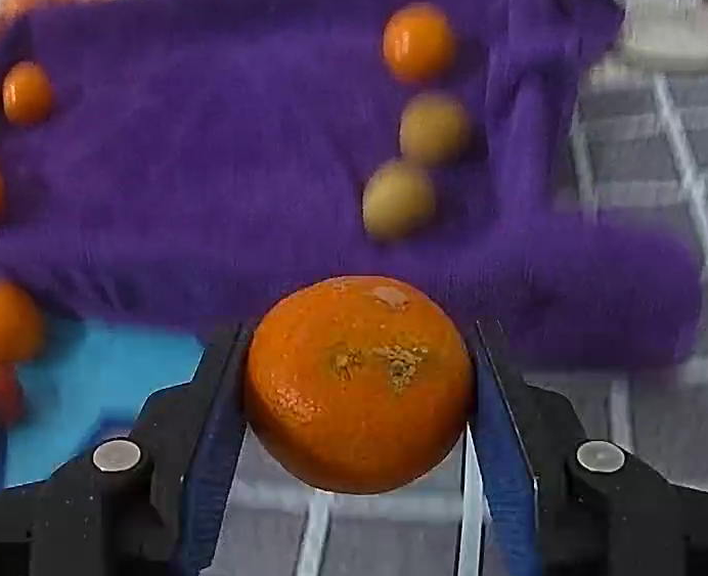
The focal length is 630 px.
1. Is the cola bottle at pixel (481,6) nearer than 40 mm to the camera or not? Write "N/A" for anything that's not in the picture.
N/A
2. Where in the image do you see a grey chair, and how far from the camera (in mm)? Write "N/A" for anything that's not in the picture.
N/A
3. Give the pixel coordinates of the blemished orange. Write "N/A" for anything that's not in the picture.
(359,384)
